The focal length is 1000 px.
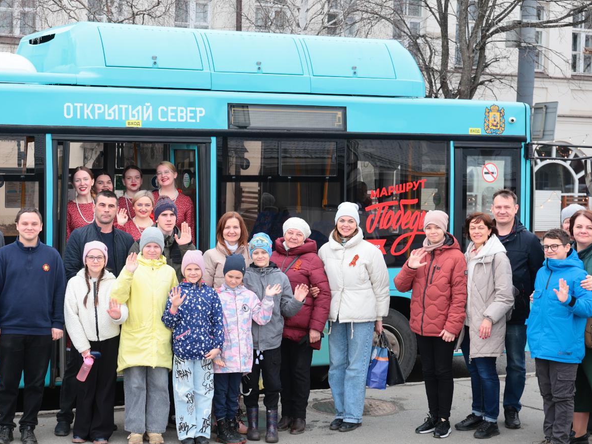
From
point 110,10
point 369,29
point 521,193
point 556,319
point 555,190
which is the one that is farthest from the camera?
point 555,190

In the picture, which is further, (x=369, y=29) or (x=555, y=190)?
(x=555, y=190)

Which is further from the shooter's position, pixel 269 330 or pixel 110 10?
pixel 110 10

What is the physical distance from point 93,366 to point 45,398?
2.14 m

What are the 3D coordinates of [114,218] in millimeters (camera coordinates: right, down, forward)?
(-1431, -24, 7841)

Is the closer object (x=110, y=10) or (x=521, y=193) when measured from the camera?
(x=521, y=193)

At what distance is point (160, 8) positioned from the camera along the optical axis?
784 inches

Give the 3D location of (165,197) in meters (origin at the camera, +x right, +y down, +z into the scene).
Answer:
(-1.07, -0.20, 8.16)

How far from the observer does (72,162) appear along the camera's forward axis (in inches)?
315

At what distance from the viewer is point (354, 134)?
9.14 metres

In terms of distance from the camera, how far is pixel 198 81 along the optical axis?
28.8ft

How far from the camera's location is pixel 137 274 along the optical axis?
22.8 feet

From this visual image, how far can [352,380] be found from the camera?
7646mm

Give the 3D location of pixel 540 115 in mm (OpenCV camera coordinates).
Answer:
(3345, -1457, 13800)

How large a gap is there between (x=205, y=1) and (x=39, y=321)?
16333 millimetres

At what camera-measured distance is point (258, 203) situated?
8.63m

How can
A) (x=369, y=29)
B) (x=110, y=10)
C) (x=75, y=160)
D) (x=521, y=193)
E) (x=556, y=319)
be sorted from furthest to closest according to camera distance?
(x=369, y=29)
(x=110, y=10)
(x=521, y=193)
(x=75, y=160)
(x=556, y=319)

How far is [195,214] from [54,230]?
47.8 inches

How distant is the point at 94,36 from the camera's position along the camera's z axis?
8.57 meters

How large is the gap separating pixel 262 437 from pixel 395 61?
4.25 meters

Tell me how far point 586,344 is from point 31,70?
482 cm

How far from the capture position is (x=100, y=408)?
704 cm

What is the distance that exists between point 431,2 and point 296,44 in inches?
563
